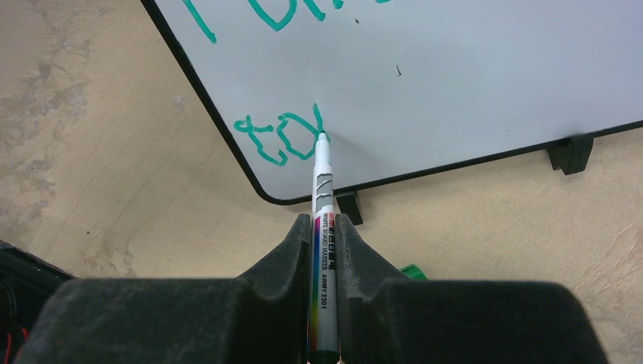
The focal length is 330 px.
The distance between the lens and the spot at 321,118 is 0.197 m.
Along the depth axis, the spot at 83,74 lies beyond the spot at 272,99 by 0.131 m.
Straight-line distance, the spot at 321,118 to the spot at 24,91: 0.331 m.
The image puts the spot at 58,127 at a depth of 0.315 m.
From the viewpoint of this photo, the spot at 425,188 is 0.255 m away.
